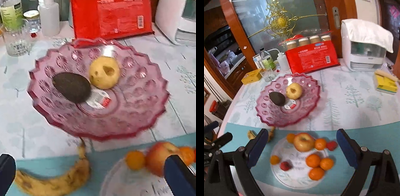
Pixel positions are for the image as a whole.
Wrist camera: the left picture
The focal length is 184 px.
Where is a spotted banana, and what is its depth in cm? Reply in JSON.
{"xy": [56, 182], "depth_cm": 26.0}
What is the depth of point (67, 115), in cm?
34.8
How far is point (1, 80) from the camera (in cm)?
42.7
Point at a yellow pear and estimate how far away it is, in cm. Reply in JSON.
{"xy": [104, 73], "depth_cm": 37.8}
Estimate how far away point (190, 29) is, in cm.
50.3
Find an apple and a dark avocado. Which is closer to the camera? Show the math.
Apple: at (160, 158), depth ≈ 26.5 cm
Dark avocado: at (71, 87), depth ≈ 35.3 cm
Compare the depths: 26.5 < 35.3
Closer to the camera: apple
